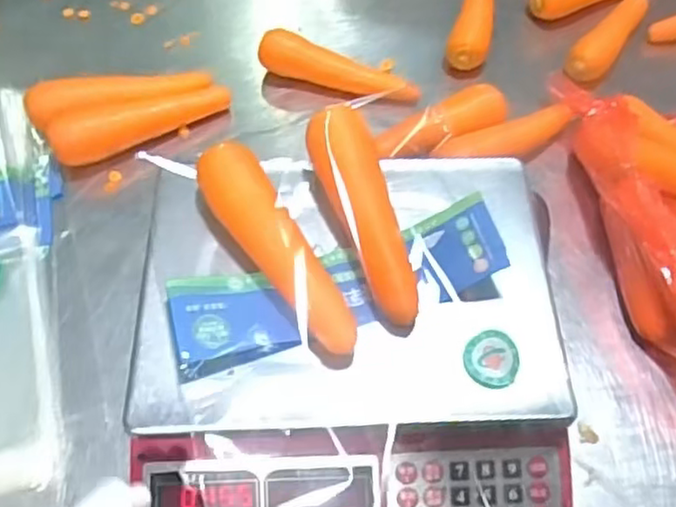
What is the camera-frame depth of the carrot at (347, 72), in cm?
73.5
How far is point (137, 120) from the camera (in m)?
0.676
